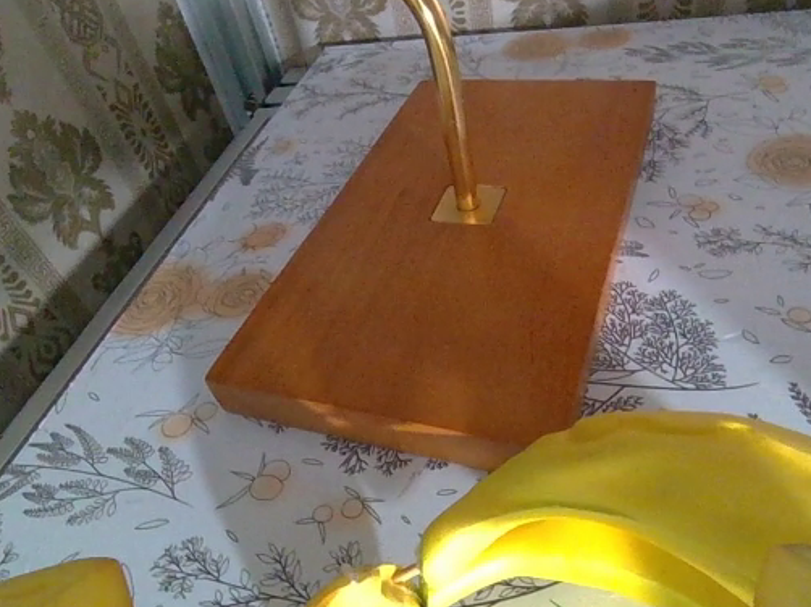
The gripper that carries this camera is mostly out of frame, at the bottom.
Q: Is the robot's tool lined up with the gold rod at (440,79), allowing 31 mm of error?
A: No.
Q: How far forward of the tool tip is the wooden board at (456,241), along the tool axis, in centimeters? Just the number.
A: 16.2
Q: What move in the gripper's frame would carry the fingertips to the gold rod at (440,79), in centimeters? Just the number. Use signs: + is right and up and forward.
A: [0.1, 6.3, 16.1]
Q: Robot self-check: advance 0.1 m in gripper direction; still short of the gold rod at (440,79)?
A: Yes.
